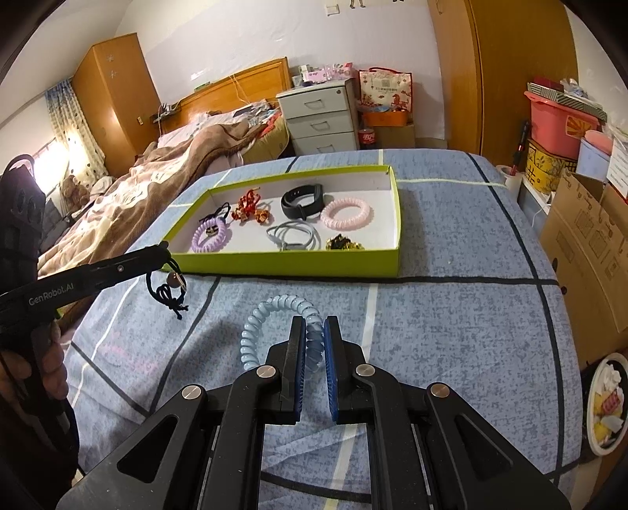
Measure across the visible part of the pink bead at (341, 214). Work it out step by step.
Actual size ≈ 5.2 cm
Edges: (320, 214), (369, 214)
Size in pixels = 369 - 320 = 49 px
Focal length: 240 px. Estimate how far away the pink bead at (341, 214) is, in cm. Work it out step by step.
Distance = focal length · actual size / size in pixels = 240 · 5.2 / 49 = 25.5 cm
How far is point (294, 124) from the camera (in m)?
1.230
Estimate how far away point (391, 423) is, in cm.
5.3
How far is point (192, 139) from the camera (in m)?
1.196
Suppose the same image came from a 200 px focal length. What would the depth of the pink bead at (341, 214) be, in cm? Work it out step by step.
Distance = focal length · actual size / size in pixels = 200 · 5.2 / 49 = 21.2 cm
